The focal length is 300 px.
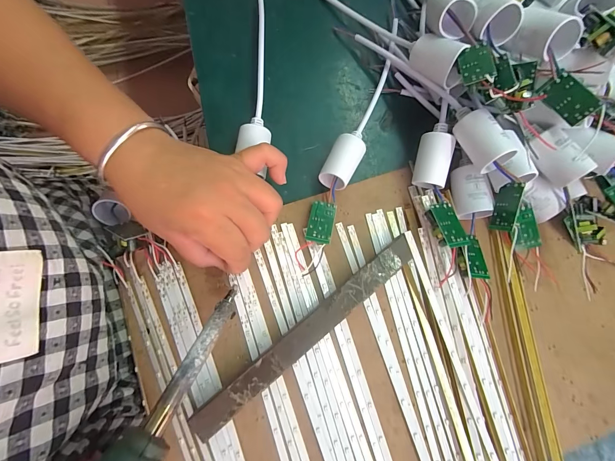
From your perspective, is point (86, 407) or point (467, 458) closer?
point (86, 407)

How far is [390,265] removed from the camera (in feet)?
0.784

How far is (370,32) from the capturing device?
28.8cm

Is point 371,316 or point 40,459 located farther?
point 371,316

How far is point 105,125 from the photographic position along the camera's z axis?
0.198 m

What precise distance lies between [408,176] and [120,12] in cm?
128.6

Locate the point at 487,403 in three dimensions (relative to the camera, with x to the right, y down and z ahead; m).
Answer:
(0.139, 0.133, 0.229)

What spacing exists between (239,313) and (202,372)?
0.173ft

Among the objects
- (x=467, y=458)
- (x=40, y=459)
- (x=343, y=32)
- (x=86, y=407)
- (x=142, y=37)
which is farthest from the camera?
(x=142, y=37)

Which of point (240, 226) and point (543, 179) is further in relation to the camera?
point (543, 179)

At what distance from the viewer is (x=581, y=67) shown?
20.8cm

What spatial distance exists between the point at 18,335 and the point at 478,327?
0.302 m

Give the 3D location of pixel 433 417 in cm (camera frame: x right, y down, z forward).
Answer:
(10.0, 14.8, 23.6)

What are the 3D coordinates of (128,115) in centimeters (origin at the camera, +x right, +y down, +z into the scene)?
(-12.3, -7.9, 20.4)

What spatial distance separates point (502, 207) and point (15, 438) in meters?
0.335

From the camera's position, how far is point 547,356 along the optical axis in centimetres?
24.9

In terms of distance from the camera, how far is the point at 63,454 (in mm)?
181

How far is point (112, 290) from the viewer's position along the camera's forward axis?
0.858 ft

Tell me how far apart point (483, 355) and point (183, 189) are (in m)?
0.257

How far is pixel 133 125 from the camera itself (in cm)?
20.3

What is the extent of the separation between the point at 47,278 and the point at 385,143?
273mm

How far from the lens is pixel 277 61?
11.58 inches

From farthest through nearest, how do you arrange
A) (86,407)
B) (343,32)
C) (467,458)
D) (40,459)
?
(343,32), (467,458), (86,407), (40,459)
